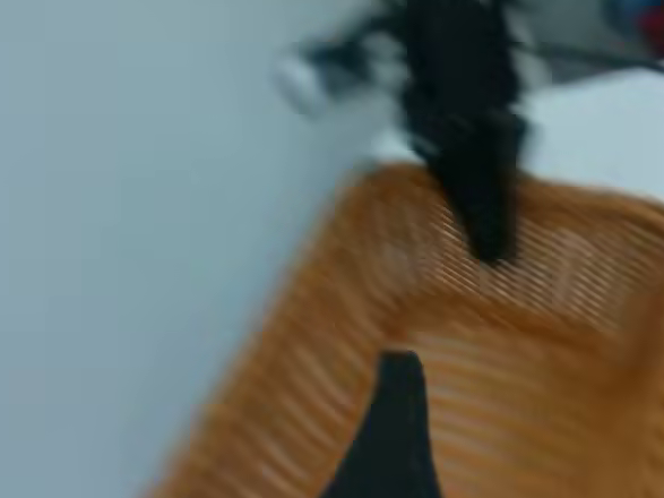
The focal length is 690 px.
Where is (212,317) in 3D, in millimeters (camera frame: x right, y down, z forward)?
(-106, 60, 613)

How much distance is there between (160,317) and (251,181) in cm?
15.3

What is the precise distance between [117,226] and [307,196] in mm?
219

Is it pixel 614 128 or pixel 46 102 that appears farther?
pixel 614 128

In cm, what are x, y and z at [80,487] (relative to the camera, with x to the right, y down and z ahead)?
(-18.7, 17.8, 52.4)

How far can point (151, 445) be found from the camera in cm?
57.1

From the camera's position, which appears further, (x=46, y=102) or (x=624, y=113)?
(x=624, y=113)

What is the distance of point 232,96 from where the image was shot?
61.9cm

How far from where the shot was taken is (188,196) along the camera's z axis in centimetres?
58.7

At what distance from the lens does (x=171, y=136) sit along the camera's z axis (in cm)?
57.0

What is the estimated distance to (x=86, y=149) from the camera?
0.512 m

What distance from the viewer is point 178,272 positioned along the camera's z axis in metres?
0.582

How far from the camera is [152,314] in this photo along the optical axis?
0.564m

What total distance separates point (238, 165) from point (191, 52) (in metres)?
0.104

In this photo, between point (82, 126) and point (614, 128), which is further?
point (614, 128)

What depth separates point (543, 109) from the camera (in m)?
0.753

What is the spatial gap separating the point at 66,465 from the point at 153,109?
0.911ft

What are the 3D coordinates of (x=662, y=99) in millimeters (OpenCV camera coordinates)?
(320, -145, 673)

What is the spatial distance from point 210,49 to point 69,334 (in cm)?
26.5

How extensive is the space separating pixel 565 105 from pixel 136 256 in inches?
18.59

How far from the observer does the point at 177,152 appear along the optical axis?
57.5cm
